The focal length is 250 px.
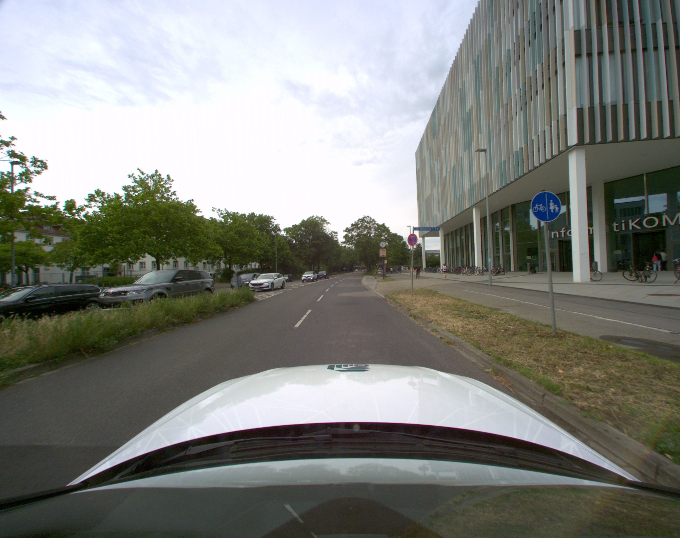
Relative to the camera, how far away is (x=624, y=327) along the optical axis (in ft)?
17.5

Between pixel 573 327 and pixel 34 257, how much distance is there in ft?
160

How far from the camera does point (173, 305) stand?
7480 mm

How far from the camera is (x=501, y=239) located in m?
32.0

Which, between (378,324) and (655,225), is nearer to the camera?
(378,324)

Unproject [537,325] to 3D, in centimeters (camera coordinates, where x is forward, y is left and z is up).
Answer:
(576, -437, -130)

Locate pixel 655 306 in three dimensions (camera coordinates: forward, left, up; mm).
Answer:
(7191, -8774, -1088)

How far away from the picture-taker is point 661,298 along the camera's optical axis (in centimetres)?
828

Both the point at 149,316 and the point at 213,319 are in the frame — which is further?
the point at 213,319

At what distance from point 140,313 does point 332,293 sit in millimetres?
12729

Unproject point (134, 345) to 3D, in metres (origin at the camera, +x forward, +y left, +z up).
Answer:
(5.71, 4.72, -1.72)

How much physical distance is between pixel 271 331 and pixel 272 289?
1478 cm

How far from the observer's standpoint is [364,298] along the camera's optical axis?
1475cm

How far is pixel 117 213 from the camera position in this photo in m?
23.4

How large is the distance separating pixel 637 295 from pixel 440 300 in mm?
6694

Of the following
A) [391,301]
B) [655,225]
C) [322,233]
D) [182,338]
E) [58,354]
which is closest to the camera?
[58,354]

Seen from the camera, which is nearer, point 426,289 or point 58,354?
point 58,354

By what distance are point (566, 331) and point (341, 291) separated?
49.8 feet

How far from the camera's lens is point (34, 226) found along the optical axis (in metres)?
15.0

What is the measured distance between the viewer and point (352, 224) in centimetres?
6912

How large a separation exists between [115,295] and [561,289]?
62.3ft

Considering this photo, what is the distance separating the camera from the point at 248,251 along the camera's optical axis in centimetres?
3919

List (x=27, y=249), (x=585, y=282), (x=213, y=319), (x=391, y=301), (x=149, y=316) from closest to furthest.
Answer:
(x=149, y=316) < (x=213, y=319) < (x=391, y=301) < (x=585, y=282) < (x=27, y=249)
